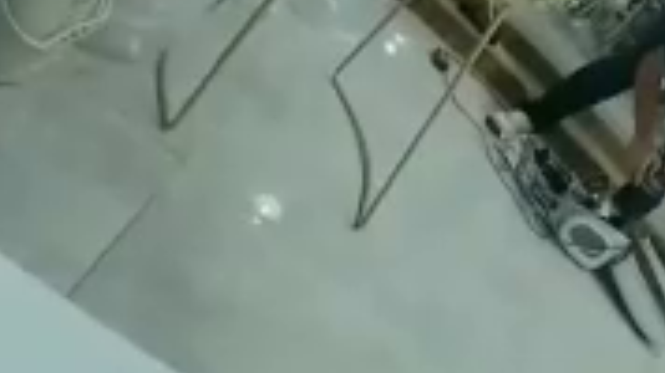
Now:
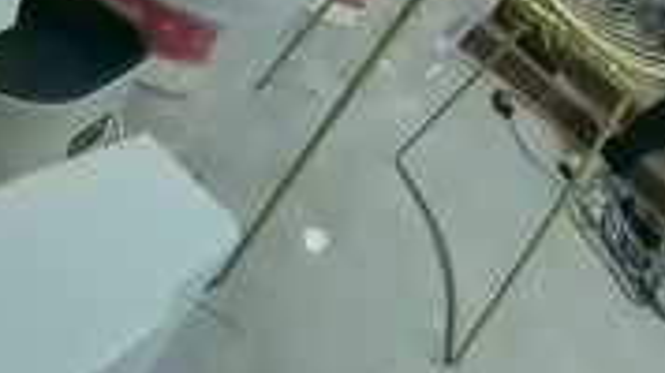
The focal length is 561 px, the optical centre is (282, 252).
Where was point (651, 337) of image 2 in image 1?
[552, 269]
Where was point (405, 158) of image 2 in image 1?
[341, 79]
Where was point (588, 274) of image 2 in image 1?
[498, 206]
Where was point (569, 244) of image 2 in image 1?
[484, 178]
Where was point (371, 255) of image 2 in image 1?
[300, 139]
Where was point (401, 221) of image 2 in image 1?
[330, 122]
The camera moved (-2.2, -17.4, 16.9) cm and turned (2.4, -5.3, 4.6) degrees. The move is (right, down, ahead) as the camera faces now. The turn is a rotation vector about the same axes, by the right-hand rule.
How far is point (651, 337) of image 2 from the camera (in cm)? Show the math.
Same point in image 1: (552, 269)
Lens distortion: too large to triangulate
Estimated depth ≈ 120.6 cm
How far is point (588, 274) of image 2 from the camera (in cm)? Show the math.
Same point in image 1: (498, 206)
Lens distortion: too large to triangulate
Estimated depth ≈ 122.5 cm
